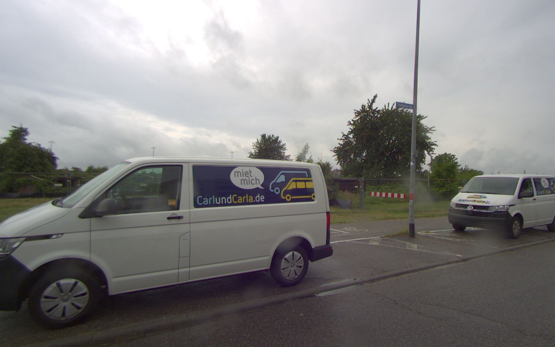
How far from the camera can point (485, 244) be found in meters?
7.70

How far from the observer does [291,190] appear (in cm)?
488

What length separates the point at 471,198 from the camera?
9.56 m

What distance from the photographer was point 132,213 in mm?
3697

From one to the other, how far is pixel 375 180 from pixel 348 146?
882 cm

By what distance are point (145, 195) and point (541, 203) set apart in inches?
486

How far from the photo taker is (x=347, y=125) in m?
39.1

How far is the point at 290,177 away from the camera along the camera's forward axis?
4925mm

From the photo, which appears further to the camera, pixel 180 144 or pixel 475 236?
pixel 475 236

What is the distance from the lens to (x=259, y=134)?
77130 mm

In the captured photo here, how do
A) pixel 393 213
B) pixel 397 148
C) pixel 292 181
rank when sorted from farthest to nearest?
pixel 397 148, pixel 393 213, pixel 292 181

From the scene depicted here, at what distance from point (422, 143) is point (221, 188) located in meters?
38.8

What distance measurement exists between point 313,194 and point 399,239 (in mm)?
4227

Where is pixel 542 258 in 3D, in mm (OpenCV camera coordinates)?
(5631, 1745, 6308)

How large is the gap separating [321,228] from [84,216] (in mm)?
3404

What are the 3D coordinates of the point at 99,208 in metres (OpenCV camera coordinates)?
(-2.02, 0.39, 3.47)

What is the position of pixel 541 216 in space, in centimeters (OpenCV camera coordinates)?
(902, 140, 1014)

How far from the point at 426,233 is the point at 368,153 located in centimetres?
2902

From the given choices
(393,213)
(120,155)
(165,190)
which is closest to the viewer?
(165,190)

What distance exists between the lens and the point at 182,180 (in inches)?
160

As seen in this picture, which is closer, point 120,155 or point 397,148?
point 120,155

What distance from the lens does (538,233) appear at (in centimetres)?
947
